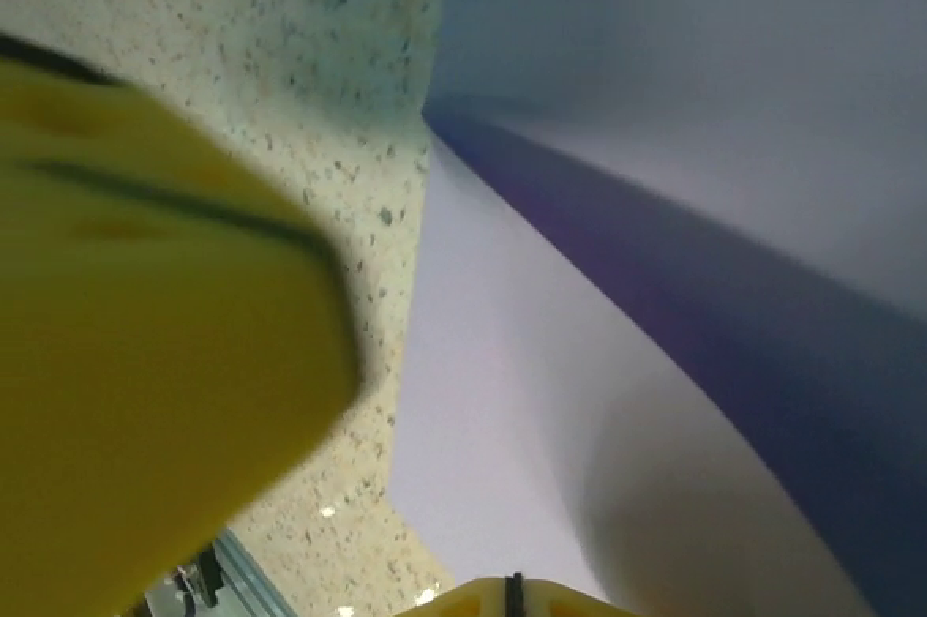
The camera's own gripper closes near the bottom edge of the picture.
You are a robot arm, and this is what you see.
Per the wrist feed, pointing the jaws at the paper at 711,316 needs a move up.
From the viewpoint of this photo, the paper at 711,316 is 7 centimetres away.
